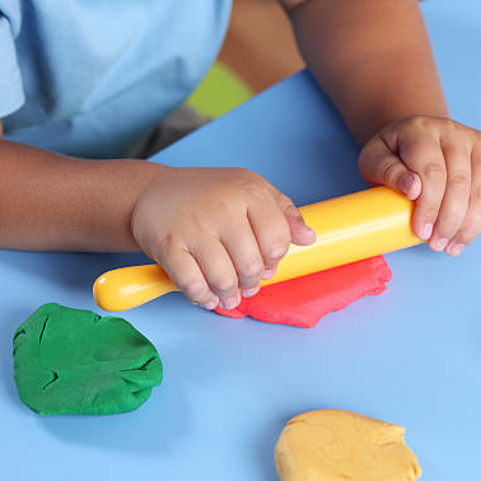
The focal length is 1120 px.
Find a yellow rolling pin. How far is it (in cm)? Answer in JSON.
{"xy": [330, 250], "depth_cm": 48.6}
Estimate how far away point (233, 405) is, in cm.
46.3
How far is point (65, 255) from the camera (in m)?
0.519
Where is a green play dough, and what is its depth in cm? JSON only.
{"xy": [83, 363], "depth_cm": 46.3}
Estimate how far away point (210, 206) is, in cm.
47.8
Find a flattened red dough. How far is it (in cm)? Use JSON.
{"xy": [314, 294], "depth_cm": 49.6}
